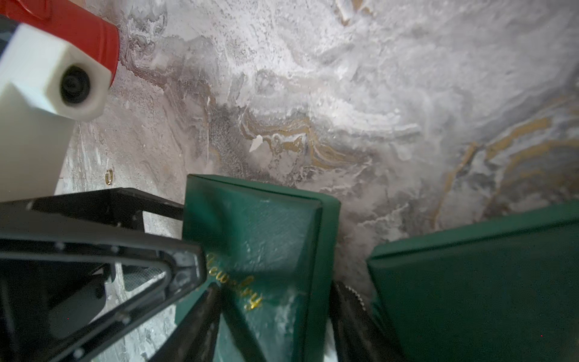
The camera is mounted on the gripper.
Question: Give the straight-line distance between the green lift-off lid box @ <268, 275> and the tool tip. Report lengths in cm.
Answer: 2.2 centimetres.

